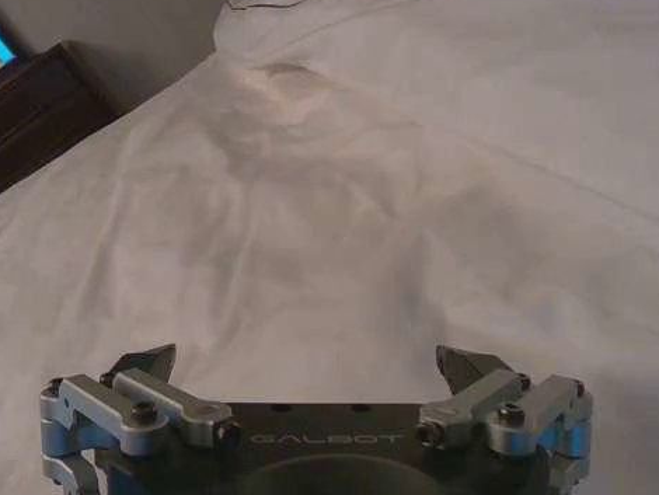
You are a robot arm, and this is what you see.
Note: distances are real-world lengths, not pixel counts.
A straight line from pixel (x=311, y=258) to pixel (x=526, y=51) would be 0.195 meters long.
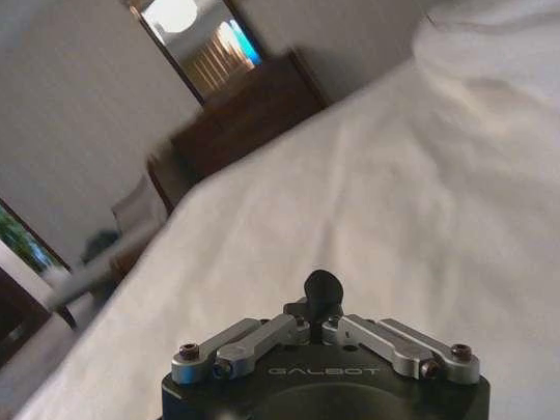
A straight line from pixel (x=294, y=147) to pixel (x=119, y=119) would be 2.867 meters long.
